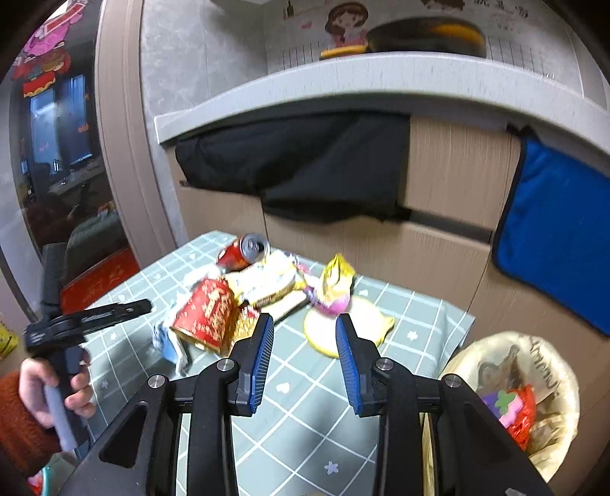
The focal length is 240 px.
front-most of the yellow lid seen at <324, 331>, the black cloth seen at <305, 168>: yellow lid
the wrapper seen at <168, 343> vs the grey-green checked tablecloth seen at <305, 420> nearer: grey-green checked tablecloth
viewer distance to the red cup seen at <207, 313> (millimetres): 254
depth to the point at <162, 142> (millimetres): 636
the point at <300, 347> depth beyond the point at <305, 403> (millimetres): 66
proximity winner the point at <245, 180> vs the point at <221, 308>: point at <221, 308>
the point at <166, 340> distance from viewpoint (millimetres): 259
